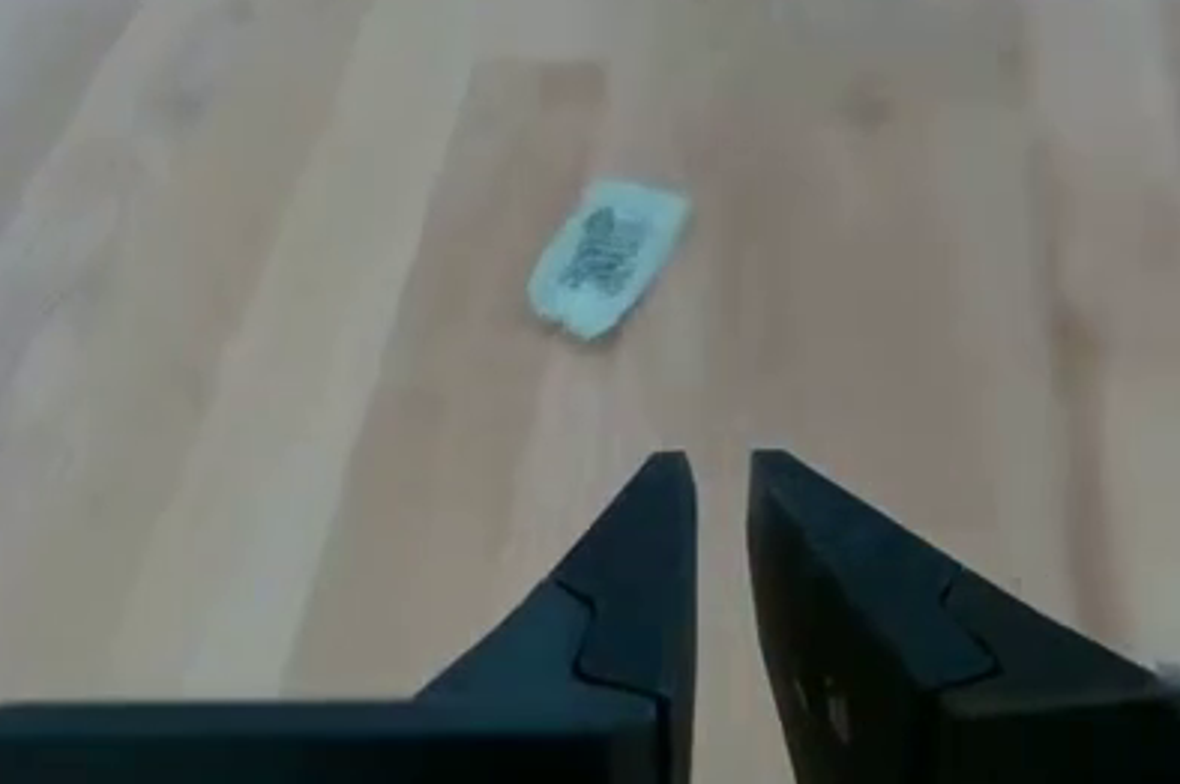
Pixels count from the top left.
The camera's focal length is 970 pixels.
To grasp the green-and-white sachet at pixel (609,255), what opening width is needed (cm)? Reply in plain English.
From the image, the width of the green-and-white sachet at pixel (609,255) is estimated at 3.3 centimeters.
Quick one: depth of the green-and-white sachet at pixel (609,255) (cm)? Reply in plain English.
The green-and-white sachet at pixel (609,255) lies at roughly 28.8 centimeters from the camera.
